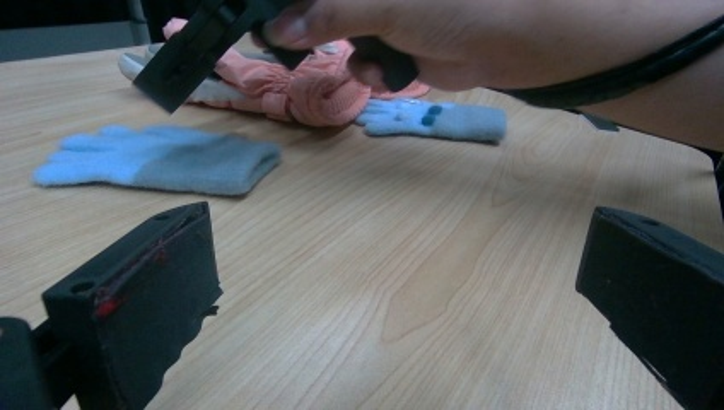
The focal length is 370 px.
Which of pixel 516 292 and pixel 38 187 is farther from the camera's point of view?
pixel 38 187

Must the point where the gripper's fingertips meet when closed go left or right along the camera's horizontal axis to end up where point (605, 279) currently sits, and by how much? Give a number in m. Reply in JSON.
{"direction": "right", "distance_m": 0.044}

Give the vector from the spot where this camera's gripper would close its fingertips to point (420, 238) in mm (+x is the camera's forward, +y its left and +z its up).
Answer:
(91, -23, -11)

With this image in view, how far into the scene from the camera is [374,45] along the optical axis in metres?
0.208

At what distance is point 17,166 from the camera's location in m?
0.225

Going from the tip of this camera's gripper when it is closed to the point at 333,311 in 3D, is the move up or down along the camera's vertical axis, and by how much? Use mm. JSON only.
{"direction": "down", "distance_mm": 38}

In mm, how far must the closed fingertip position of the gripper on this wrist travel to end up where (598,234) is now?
53

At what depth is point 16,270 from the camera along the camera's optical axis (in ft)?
0.527

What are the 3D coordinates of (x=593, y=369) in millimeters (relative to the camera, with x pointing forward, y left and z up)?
(147, -92, -66)

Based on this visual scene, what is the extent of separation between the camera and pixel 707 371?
0.204 ft

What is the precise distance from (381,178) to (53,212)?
18.7 centimetres

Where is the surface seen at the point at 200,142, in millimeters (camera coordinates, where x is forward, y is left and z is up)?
(248, 108, 42)

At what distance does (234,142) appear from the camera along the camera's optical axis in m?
0.250

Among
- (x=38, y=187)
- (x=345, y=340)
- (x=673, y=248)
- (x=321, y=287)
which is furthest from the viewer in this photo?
(x=38, y=187)

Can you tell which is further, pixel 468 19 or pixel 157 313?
pixel 468 19

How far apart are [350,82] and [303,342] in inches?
9.20

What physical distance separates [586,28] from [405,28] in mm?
87

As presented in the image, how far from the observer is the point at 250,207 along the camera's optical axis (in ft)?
0.699

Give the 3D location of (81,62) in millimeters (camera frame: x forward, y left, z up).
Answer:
(396, 303, 154)

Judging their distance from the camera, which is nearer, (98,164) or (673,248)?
(673,248)

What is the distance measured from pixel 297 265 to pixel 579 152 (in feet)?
0.889

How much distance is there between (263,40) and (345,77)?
120 mm

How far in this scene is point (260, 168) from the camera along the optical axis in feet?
0.778

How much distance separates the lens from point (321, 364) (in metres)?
0.139

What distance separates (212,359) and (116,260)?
8.5 cm

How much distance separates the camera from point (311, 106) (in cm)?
27.6

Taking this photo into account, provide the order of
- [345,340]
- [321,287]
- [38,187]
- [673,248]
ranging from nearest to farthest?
[673,248], [345,340], [321,287], [38,187]
